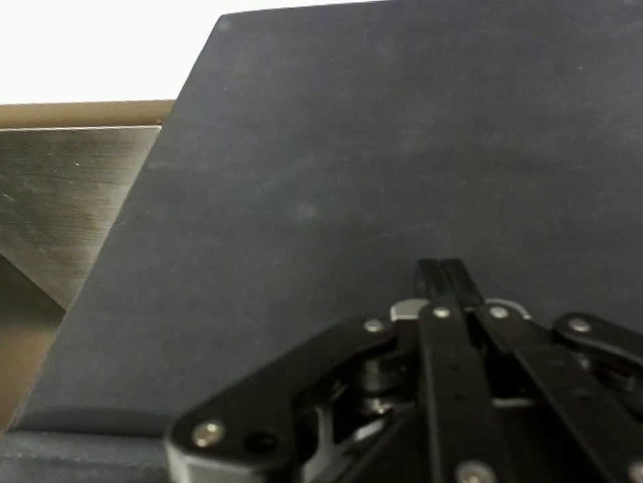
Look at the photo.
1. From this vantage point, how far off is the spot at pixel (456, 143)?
8.6 inches
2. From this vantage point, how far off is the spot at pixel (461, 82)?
9.5 inches
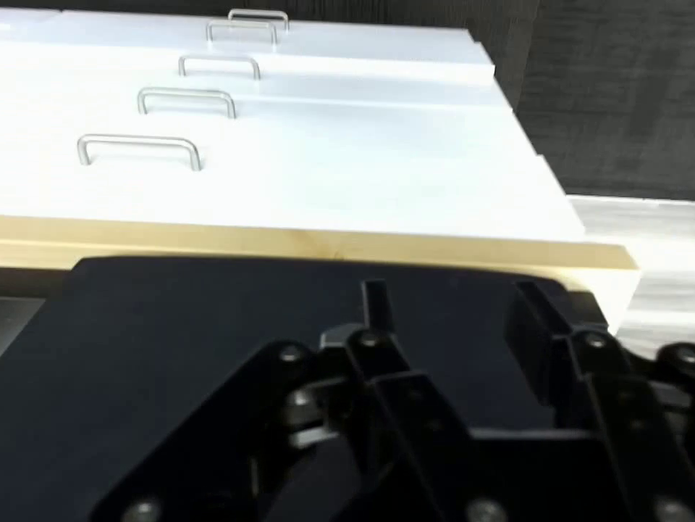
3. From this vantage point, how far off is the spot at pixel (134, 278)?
13.6 inches
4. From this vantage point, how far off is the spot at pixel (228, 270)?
14.0 inches
